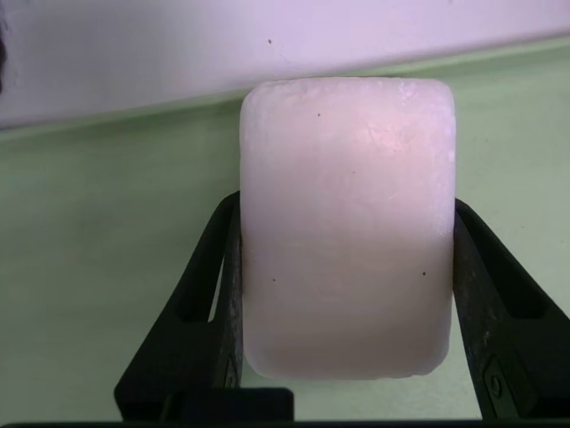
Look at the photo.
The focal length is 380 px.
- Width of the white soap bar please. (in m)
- Something like 0.064m.
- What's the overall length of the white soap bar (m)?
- close to 0.092m
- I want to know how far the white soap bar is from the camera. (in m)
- Roughly 0.113m.
